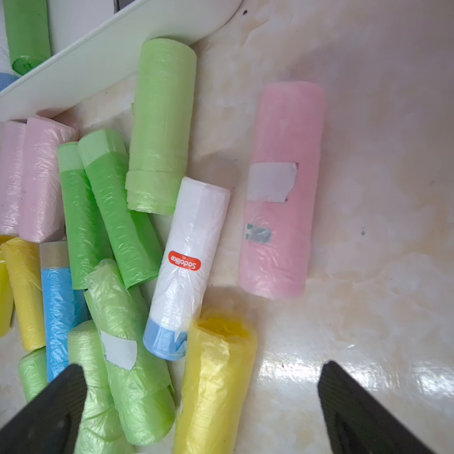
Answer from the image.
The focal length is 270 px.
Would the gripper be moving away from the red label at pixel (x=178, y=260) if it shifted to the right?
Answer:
Yes.
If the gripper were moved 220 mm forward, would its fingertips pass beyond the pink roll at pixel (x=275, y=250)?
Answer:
Yes.
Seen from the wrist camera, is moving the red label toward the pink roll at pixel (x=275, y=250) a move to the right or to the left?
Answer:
Right.
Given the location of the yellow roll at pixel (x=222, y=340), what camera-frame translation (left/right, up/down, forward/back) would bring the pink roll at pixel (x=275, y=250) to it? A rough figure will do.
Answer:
32 mm to the left; 66 mm down; 25 mm forward.
